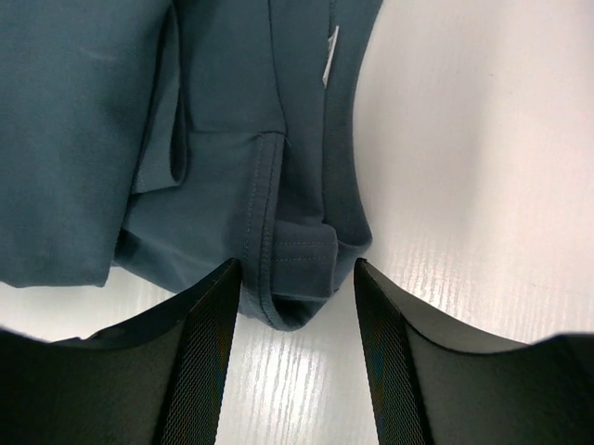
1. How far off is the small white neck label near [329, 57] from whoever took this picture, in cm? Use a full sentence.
From the lens, the small white neck label near [329, 57] is about 17.6 centimeters away.
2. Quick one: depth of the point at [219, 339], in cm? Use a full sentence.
The point at [219, 339] appears at a camera distance of 11.7 centimeters.
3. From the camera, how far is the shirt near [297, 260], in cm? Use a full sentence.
Seen from the camera, the shirt near [297, 260] lies at a depth of 15.6 centimeters.
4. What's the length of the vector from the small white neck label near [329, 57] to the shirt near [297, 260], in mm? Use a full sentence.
The direct distance between the small white neck label near [329, 57] and the shirt near [297, 260] works out to 99 millimeters.
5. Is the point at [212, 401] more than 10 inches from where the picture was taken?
no
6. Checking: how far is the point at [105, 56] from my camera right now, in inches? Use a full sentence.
The point at [105, 56] lies at roughly 5.3 inches from the camera.
